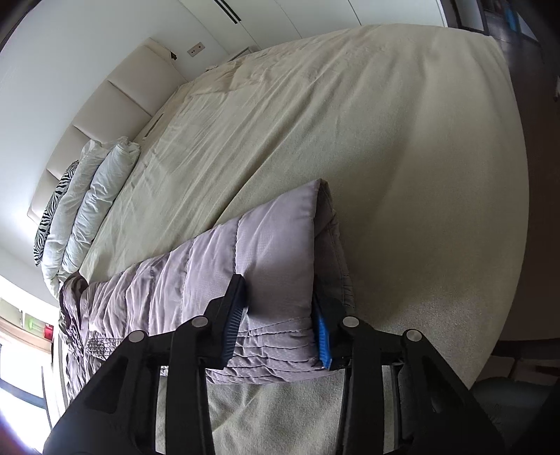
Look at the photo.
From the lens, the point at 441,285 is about 93 mm away.
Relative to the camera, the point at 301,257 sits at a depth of 103 mm.
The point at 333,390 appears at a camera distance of 103 mm.
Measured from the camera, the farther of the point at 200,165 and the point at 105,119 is the point at 105,119.
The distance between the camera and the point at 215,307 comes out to 88 mm.
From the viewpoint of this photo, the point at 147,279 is 210 mm away.
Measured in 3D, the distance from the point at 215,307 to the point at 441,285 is 122 mm.
